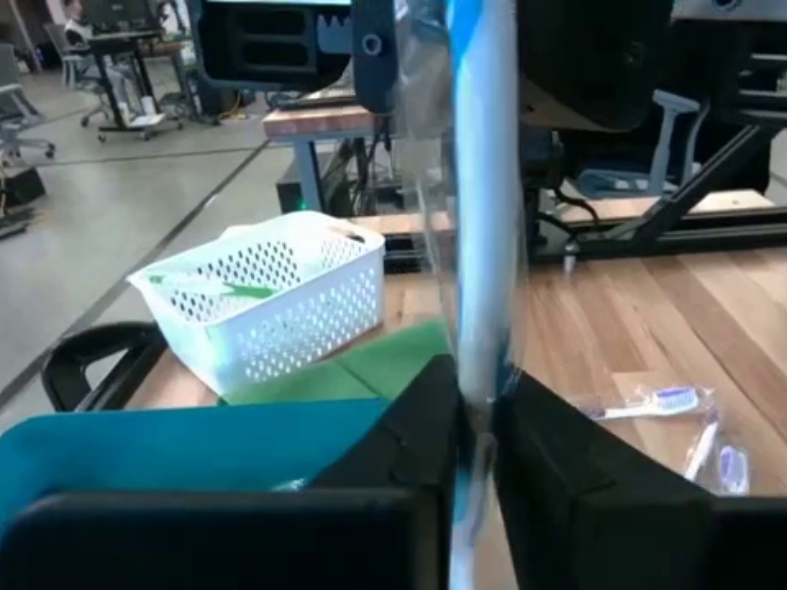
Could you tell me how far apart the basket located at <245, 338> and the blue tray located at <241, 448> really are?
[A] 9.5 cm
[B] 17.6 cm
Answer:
A
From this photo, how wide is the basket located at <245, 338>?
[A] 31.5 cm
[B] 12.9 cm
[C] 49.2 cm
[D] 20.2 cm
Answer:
D
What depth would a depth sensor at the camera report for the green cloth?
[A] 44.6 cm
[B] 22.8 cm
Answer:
A
